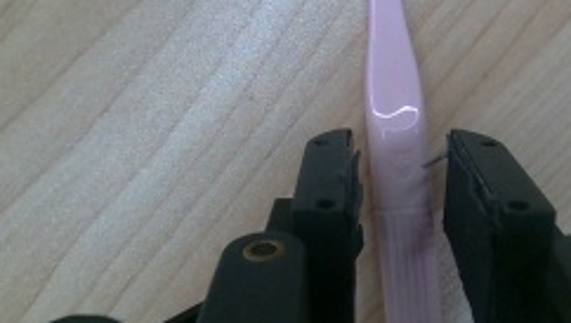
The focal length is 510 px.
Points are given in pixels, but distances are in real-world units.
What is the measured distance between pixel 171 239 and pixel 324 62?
0.173 feet

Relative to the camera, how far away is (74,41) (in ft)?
0.388

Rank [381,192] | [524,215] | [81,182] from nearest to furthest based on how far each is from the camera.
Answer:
[524,215] < [381,192] < [81,182]

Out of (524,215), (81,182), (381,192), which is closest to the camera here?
(524,215)

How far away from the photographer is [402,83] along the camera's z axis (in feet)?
0.354

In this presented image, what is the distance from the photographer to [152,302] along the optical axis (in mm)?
123

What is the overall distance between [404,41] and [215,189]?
5.3cm

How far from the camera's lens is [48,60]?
0.119 metres

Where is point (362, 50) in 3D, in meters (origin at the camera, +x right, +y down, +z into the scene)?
(0.017, -0.024, 0.111)

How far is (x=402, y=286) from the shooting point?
111mm

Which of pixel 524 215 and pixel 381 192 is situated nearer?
pixel 524 215

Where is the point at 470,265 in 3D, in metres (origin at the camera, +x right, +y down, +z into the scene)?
(0.031, 0.018, 0.082)

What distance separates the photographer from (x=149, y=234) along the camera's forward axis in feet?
0.398

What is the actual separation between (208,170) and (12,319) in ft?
0.189

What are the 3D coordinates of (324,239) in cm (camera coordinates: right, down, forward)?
(0.6, 1.1, 7.5)

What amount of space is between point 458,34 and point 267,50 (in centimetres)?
4.2

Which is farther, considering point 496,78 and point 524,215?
point 496,78

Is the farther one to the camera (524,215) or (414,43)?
(414,43)

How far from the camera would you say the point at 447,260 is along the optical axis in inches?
4.45

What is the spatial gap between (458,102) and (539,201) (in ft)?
0.143

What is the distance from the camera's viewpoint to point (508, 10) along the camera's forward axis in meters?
0.107

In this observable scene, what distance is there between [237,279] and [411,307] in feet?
0.191

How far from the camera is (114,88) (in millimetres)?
118
